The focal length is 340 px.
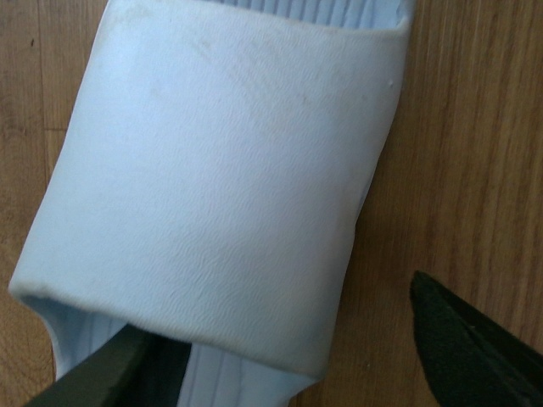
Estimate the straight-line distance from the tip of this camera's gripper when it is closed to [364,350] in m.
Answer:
0.045

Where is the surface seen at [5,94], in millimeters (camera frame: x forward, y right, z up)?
(128, -101, 43)

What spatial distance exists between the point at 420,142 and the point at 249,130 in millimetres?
71

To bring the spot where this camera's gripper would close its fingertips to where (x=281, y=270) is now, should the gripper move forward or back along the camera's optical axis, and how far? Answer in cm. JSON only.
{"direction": "back", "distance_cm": 3.2}

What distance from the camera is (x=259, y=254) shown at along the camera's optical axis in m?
0.068

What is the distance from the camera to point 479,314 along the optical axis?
7.9cm

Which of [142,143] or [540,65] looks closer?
[142,143]

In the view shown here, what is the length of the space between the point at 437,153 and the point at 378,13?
0.175 ft

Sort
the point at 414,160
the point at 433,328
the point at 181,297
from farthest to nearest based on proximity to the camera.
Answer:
the point at 414,160 > the point at 433,328 > the point at 181,297

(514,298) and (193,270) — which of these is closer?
(193,270)

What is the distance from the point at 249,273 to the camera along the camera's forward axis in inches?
2.64

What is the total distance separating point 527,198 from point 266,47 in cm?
10.1

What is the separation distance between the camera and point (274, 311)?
2.68 inches

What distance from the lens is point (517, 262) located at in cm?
11.5

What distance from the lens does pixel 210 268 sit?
66 millimetres

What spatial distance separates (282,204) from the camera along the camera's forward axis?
7.0 centimetres

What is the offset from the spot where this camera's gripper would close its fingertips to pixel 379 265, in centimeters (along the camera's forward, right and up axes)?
(1.8, 3.0, 0.1)

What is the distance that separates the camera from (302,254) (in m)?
0.072

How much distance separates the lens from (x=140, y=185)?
0.069m

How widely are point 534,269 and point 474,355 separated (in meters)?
0.065

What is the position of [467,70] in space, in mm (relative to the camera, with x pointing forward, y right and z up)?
(110, 65, 45)

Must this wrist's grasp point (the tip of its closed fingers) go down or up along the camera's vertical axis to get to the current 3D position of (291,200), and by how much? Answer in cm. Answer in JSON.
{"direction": "up", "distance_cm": 2.3}

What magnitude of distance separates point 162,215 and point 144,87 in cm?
2.9

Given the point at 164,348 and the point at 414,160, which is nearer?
the point at 164,348

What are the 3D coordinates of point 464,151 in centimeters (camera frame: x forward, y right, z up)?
(11.3, 6.5, 1.9)

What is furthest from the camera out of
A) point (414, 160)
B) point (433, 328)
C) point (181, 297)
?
point (414, 160)
